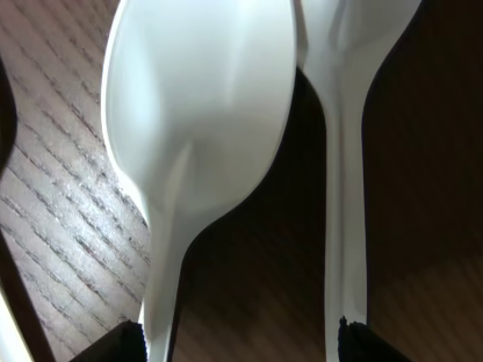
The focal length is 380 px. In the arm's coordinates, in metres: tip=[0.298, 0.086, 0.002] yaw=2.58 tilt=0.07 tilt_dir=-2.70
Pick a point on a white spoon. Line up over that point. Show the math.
White spoon: pixel (354, 28)
Going straight down, the gripper lands at: (232, 307)
Gap right in the image: about 0.025 m
Gap up in the image: about 0.073 m
Image right, in the arm's axes = (cos(yaw), sin(yaw)) = (cos(2.58), sin(2.58)) = (-0.846, 0.533)
Image up, in the arm's axes = (-sin(yaw), cos(yaw)) = (-0.533, -0.846)
Move = gap right * image right + gap up * image up = 0.025 * (-0.846, 0.533) + 0.073 * (-0.533, -0.846) = (-0.060, -0.048) m
Goal = tip + move = (0.298, 0.086) + (-0.060, -0.048) = (0.238, 0.038) m
Distance to move = sqrt((-0.060)^2 + (-0.048)^2) = 0.077 m
Lined up before the move (within 0.02 m)? 0.077 >= 0.02, so no
